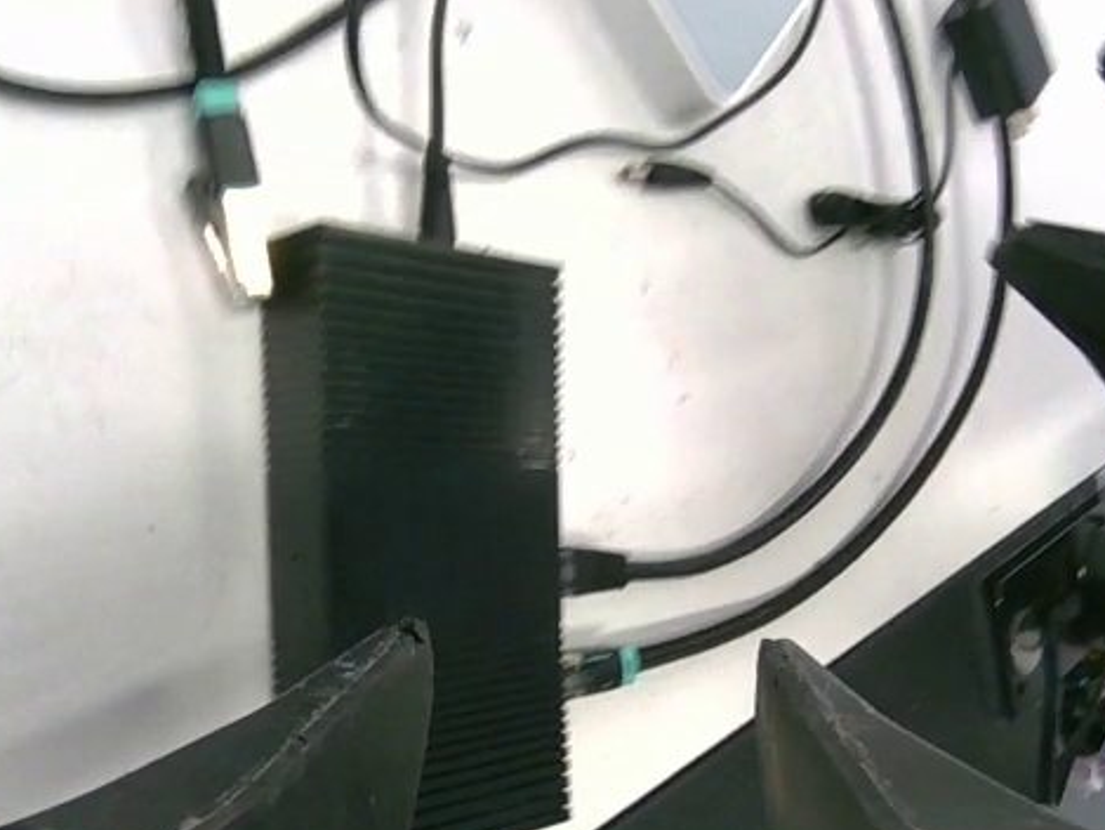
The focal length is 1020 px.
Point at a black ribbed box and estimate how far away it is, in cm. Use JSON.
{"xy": [411, 328], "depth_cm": 22.5}
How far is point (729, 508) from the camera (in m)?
0.340
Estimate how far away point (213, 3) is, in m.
0.214
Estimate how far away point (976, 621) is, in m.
0.455
